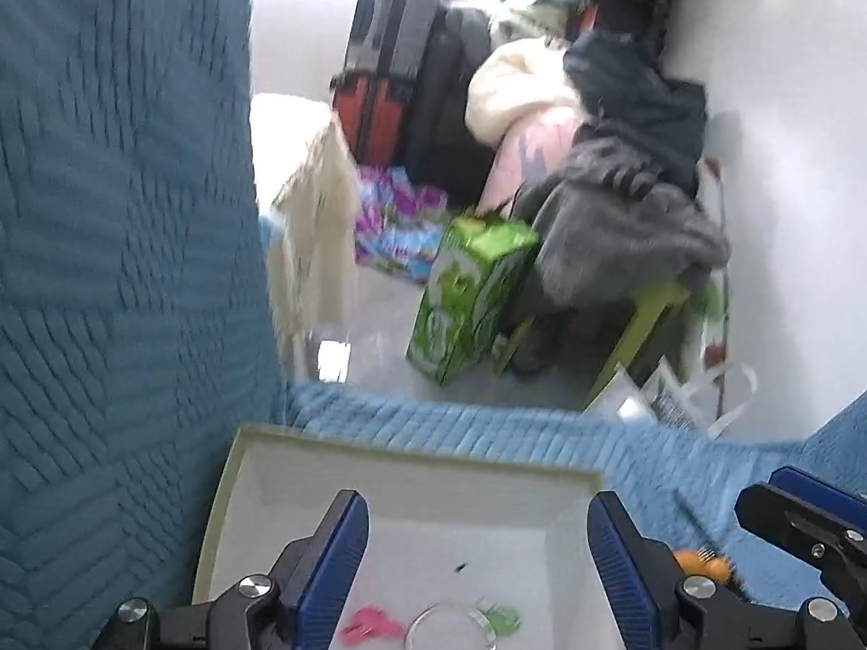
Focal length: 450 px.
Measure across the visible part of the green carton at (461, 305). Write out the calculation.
True size ~ 36.8 cm
Endpoints: (430, 376), (499, 220)
Size in pixels = sqrt((499 - 430)**2 + (376 - 220)**2) = 171 px
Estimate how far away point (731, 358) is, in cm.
87.5
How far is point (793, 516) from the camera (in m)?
0.125
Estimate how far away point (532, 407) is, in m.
1.047
